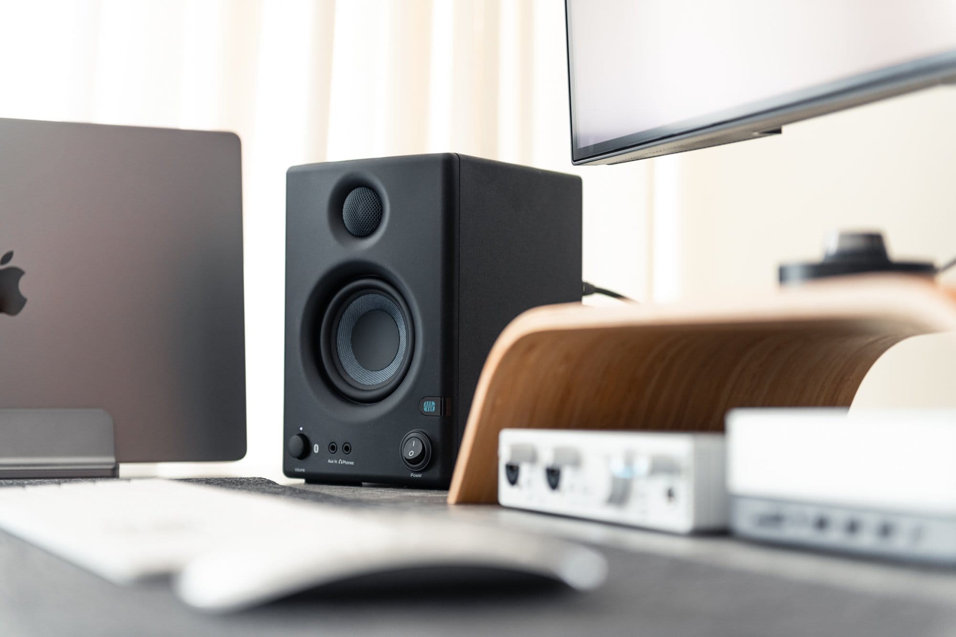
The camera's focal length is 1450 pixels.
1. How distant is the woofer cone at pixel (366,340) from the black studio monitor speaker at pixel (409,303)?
Approximately 4.7 centimeters.
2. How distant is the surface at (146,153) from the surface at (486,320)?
Approximately 26.4 centimeters.
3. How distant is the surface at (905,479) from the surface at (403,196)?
Approximately 44.3 centimeters.
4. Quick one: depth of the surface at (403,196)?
Approximately 97.5 centimeters.
